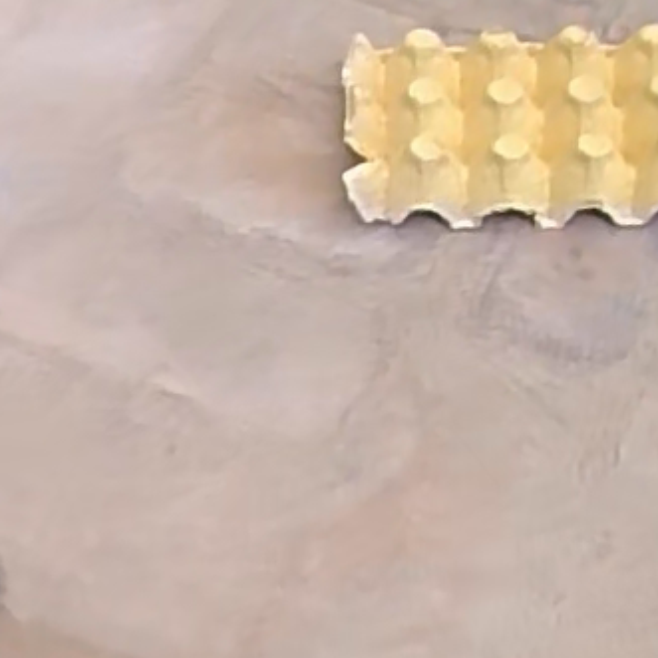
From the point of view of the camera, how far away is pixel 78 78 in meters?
0.801

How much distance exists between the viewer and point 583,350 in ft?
2.064

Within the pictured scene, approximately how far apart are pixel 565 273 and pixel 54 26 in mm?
423

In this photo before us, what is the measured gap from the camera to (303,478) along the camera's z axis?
1.939ft

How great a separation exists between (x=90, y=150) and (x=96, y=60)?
3.82 inches

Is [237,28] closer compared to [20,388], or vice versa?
[20,388]

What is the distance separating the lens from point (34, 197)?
719 millimetres

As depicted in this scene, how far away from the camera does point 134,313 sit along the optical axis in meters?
0.665

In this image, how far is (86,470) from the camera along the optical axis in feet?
1.973

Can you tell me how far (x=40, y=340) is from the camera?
651 millimetres

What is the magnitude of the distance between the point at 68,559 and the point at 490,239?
0.306m

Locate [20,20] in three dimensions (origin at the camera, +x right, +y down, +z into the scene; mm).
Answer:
(-227, -227, 839)

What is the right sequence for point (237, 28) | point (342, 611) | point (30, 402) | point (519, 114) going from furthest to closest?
point (237, 28), point (519, 114), point (30, 402), point (342, 611)

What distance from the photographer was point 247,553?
1.859 ft

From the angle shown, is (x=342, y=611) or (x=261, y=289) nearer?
(x=342, y=611)

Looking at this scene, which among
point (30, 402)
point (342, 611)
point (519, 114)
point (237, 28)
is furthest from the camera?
point (237, 28)

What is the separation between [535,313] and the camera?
647 mm

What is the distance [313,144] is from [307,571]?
289 mm

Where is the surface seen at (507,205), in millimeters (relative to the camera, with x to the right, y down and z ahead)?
(106, -73, 673)

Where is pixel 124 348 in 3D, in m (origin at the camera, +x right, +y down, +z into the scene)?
(-0.118, 0.012, 0.648)

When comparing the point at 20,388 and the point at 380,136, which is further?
the point at 380,136

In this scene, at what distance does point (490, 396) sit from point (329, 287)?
120 millimetres

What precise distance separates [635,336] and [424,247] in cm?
13.4
